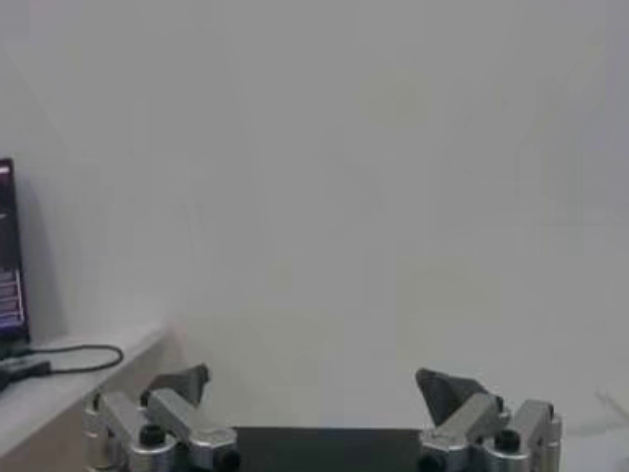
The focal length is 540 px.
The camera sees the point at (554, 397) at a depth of 659 mm.
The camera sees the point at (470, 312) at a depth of 670 mm.
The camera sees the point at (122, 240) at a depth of 734 mm.
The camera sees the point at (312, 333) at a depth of 701 mm.
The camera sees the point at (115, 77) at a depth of 723 mm.
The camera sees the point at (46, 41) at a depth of 735 mm.
